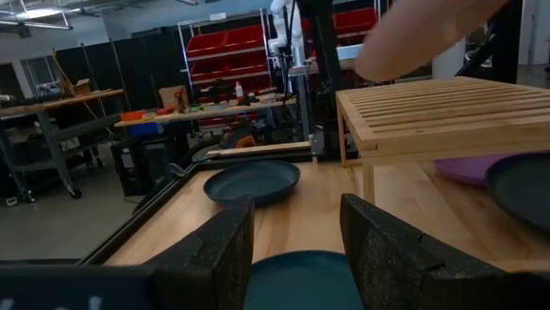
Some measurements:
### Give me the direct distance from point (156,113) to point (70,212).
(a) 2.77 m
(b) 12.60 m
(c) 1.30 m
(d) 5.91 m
c

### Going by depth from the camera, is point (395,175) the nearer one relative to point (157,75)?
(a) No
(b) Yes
b

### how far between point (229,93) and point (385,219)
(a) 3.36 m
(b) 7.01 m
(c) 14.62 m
a

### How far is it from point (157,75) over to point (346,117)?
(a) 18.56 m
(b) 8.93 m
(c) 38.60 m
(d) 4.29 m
d

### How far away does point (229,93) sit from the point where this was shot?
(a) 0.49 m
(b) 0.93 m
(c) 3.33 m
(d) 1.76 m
c

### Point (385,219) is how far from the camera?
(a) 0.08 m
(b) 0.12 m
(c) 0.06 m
a

